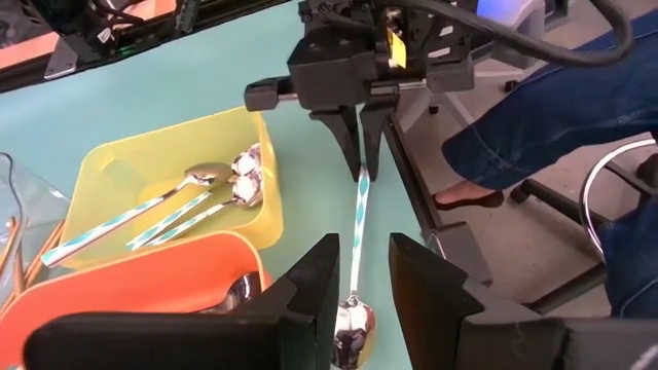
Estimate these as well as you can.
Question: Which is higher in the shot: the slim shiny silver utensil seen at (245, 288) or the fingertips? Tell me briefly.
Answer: The fingertips are higher in the shot.

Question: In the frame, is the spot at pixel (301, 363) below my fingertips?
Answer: Yes.

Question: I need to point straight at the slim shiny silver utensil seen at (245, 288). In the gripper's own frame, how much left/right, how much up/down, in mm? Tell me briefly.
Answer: The gripper should go 81 millimetres left and 112 millimetres down.

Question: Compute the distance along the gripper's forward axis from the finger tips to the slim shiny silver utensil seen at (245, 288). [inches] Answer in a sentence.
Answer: Ignoring sideways offset, the slim shiny silver utensil seen at (245, 288) is ahead of the fingertips along the tool axis by 5.0 inches.

